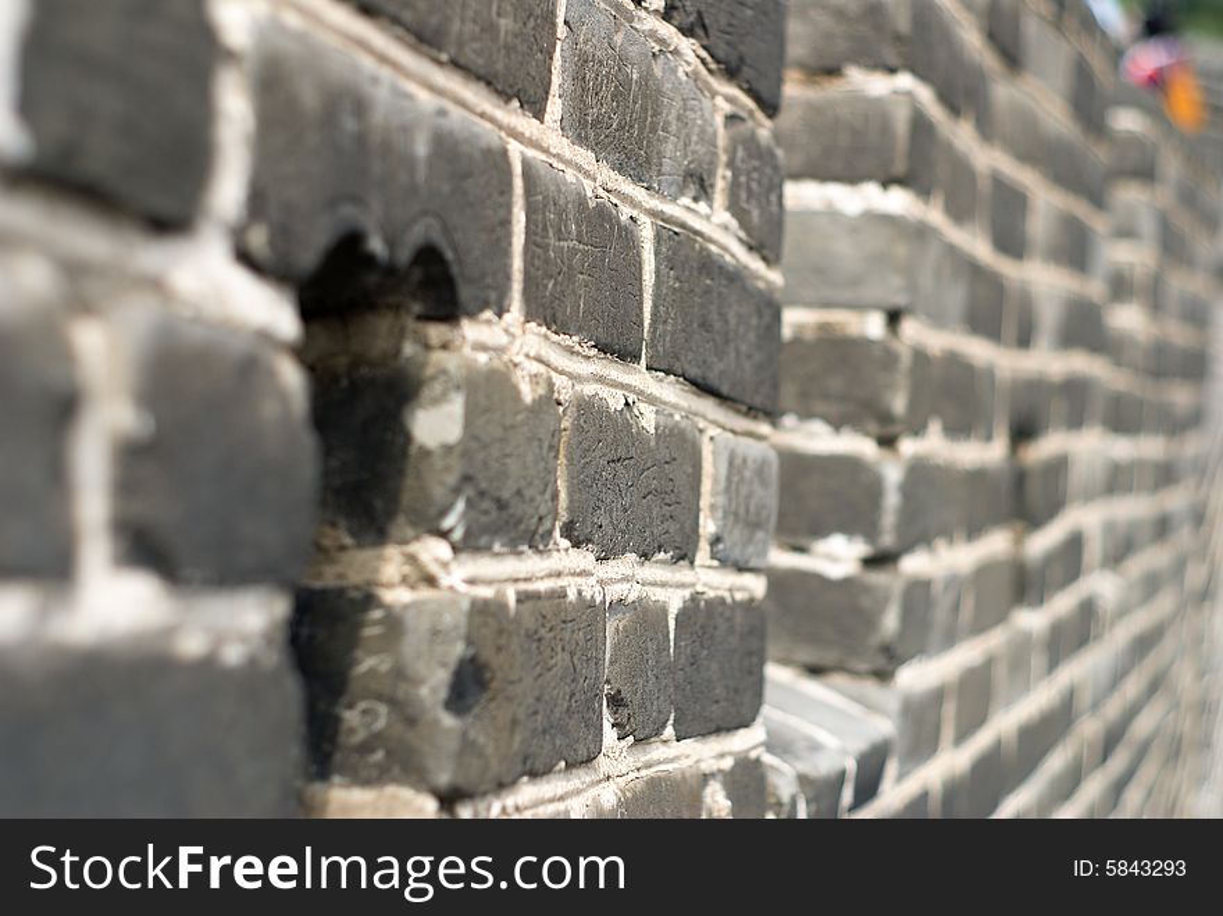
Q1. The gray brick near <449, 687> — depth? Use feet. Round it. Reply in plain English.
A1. Relative to the camera, the gray brick near <449, 687> sits at a depth of 6 feet.

